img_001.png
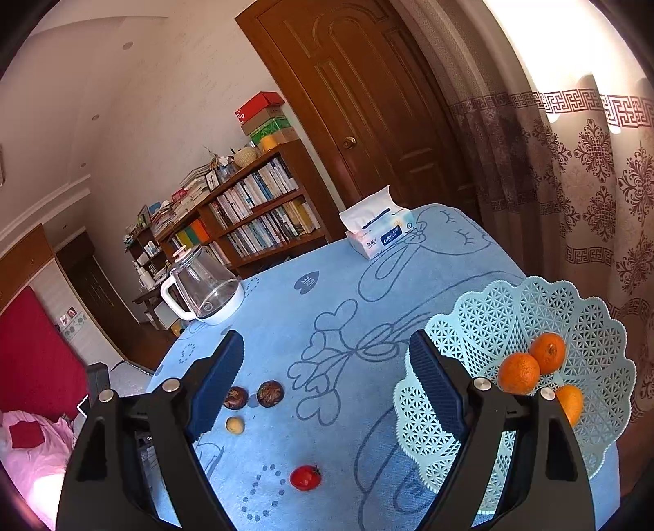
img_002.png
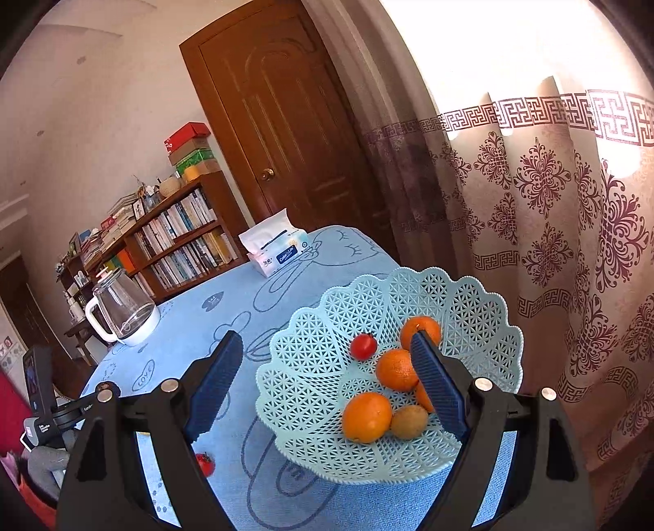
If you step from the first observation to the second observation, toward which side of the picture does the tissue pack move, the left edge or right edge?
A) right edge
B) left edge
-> B
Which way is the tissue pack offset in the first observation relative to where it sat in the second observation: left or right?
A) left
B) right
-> B
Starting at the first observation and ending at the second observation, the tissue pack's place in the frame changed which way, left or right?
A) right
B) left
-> B
